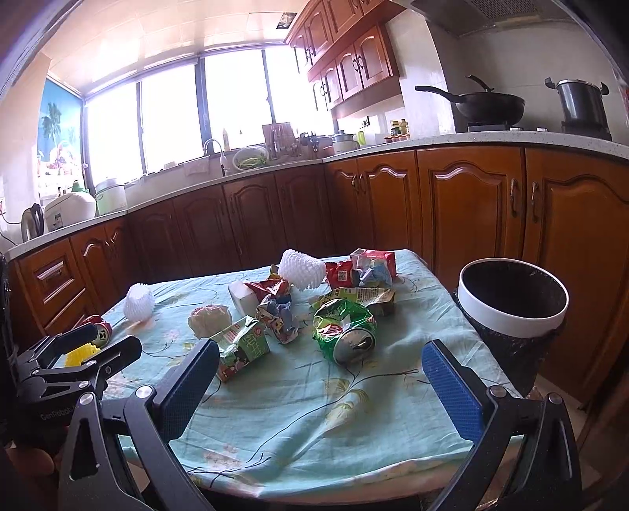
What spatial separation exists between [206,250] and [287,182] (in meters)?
0.720

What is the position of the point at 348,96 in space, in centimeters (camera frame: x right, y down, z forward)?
(22.0, -129.3, 145.7)

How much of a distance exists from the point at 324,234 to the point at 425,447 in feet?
5.522

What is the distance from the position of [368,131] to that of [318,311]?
4.957ft

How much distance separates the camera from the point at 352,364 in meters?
0.262

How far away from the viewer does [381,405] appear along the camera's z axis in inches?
7.94

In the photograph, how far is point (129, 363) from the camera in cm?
12.2

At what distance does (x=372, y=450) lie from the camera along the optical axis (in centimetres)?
15.7

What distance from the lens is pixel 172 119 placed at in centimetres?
165.3

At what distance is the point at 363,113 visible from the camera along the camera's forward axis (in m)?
1.819

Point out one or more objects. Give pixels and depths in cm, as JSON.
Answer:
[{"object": "green can", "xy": [347, 333], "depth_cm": 24.4}, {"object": "white-rimmed bin", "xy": [512, 304], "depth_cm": 36.0}, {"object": "red carton", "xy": [372, 260], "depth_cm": 40.8}]

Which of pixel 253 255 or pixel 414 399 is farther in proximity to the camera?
pixel 253 255

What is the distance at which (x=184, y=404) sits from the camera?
0.071 meters

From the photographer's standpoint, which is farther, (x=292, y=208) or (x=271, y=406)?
(x=292, y=208)

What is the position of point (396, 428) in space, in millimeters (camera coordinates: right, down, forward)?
(69, 141, 174)

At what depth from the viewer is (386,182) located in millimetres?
1062

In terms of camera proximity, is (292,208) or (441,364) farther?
(292,208)

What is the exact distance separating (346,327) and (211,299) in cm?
32.3
